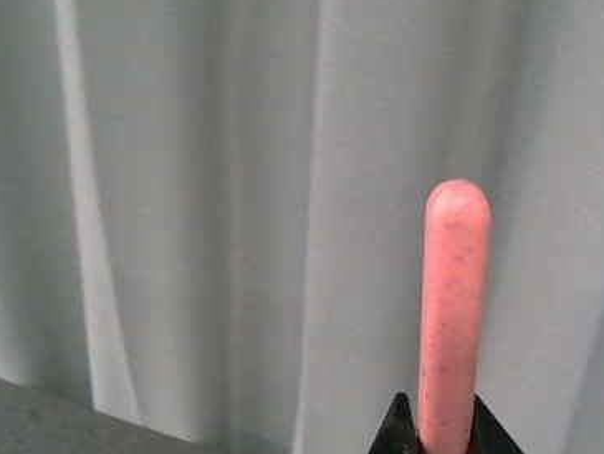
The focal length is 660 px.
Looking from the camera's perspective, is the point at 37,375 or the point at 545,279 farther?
the point at 37,375

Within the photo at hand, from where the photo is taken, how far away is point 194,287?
50.6 cm

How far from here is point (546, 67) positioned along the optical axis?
34.3cm

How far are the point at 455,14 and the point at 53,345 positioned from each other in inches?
18.20

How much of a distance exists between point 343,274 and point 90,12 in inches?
8.56

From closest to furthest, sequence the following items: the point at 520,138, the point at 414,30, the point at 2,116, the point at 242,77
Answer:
the point at 414,30
the point at 520,138
the point at 242,77
the point at 2,116

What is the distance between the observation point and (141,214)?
0.468 meters

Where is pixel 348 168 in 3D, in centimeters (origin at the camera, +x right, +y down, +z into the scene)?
(2.8, -3.4, 38.7)

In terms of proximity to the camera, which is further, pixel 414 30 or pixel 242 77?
pixel 242 77

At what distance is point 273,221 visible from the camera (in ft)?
1.635

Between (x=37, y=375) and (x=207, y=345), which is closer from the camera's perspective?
(x=207, y=345)

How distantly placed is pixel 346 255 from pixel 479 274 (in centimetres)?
33.7

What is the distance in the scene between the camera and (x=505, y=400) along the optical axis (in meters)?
0.416

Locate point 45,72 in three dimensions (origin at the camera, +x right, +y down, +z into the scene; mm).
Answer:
(-175, -105, 474)

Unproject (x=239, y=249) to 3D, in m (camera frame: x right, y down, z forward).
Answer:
(-0.049, 0.018, 0.529)

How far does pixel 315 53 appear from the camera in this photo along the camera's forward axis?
0.370 m

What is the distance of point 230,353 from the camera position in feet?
1.884

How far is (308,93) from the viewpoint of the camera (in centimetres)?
38.8

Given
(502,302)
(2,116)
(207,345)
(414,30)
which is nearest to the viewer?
(414,30)

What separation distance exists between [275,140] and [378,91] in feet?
0.393

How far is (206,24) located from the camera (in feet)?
1.402

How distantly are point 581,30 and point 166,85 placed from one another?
0.817 feet

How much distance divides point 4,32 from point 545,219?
376 millimetres
